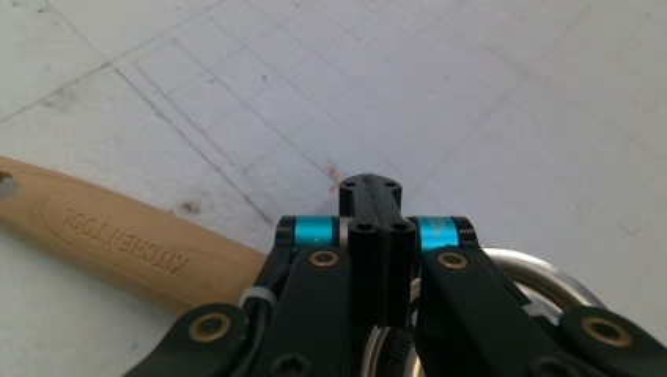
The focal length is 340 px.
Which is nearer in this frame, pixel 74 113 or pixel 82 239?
pixel 82 239

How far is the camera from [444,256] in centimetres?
7.0

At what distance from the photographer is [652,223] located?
0.118 meters

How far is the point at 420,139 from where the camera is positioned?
12.9 centimetres

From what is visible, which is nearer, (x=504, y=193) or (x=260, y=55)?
(x=504, y=193)

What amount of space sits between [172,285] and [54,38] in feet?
0.433

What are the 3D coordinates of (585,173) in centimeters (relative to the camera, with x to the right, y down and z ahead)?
(9.4, -0.6, 12.6)

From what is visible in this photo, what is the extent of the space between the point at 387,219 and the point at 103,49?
14.2cm

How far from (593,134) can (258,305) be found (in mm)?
144

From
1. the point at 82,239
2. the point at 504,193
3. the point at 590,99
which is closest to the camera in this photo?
the point at 82,239

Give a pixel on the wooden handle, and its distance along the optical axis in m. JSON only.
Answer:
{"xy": [118, 239], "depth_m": 0.099}

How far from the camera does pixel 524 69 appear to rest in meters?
0.149

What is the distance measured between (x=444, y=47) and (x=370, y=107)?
5.0 centimetres

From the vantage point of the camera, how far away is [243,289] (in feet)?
0.262

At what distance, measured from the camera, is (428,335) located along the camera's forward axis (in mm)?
68

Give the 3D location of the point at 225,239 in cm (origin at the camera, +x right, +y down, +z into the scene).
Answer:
(-2.8, 1.3, 8.7)

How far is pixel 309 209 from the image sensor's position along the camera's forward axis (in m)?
0.114

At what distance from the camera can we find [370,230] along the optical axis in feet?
0.245
